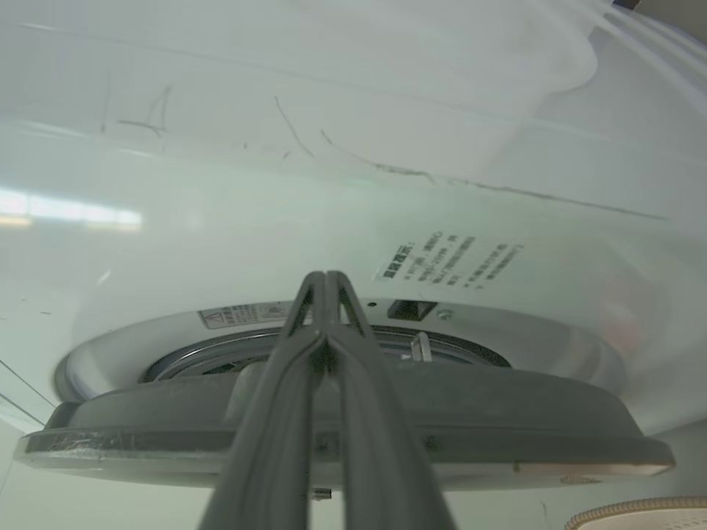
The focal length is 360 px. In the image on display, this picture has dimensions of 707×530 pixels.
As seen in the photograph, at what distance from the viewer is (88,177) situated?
0.354 feet

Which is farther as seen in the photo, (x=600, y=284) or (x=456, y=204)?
(x=600, y=284)

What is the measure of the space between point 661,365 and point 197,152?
0.351 metres

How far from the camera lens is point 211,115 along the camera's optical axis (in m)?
0.112

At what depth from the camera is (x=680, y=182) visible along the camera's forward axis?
17.7 cm

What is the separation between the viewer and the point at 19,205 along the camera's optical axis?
114 mm

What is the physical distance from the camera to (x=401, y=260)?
0.155 metres

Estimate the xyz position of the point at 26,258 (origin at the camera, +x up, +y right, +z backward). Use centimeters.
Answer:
(0.3, -13.4, -13.5)

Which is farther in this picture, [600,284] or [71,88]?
[600,284]

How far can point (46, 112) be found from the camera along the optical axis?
0.095 metres

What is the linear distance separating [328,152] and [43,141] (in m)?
0.086

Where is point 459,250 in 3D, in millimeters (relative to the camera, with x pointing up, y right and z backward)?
(6, 43, -154)

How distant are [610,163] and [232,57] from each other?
0.168 m

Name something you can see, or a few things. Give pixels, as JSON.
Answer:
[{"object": "latch tongue", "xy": [419, 346]}]

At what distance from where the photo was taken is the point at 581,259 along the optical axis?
0.167 meters

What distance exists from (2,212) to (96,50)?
67 mm

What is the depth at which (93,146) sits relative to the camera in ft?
0.329

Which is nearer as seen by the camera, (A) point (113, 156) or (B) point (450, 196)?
(A) point (113, 156)
